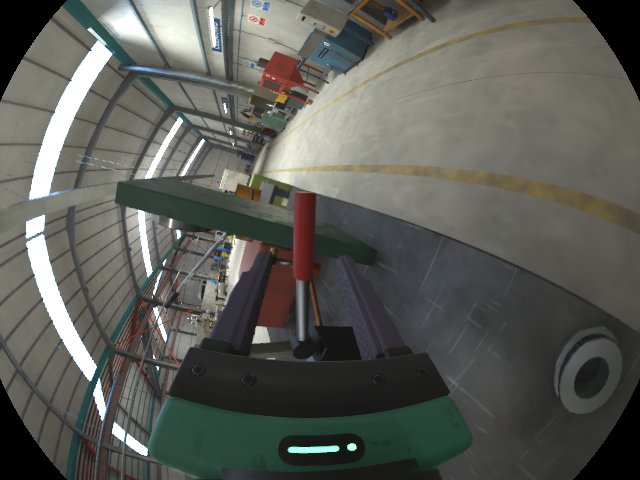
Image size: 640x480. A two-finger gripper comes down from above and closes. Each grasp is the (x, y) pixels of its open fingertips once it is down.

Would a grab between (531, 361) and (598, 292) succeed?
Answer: No

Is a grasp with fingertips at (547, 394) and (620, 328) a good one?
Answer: Yes

